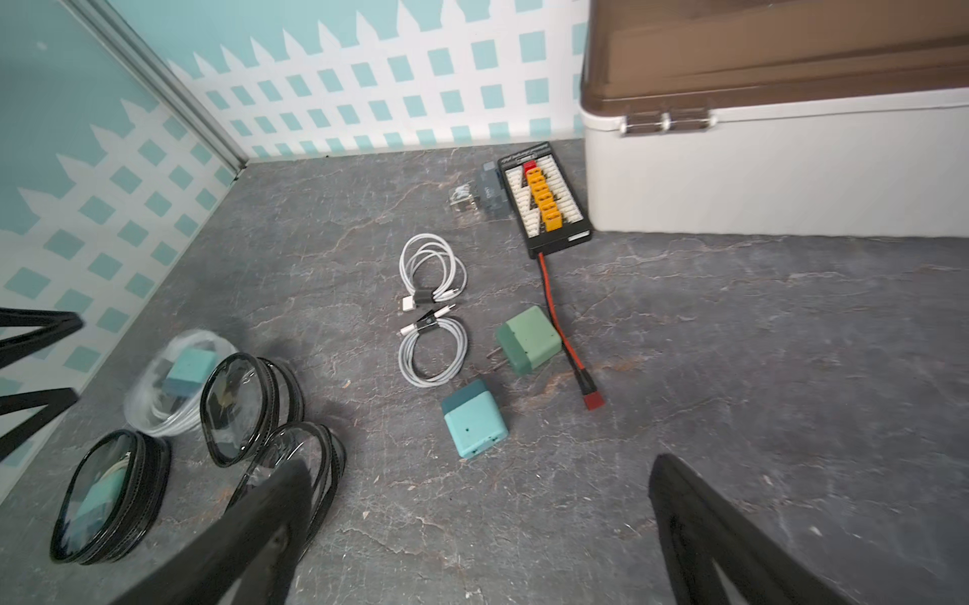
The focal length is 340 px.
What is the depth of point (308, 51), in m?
0.476
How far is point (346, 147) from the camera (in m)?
0.601
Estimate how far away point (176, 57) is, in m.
0.538
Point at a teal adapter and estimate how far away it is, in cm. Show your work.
Position in the image: (472, 417)
Endpoints: (449, 429), (497, 408)
Size in the image = √((497 − 449)² + (429 − 408)²) = 52 px
Physical size ≈ 4.2 cm
Depth = focal length × physical size ÷ size in the image = 340 × 4.2 ÷ 52 = 27.5 cm
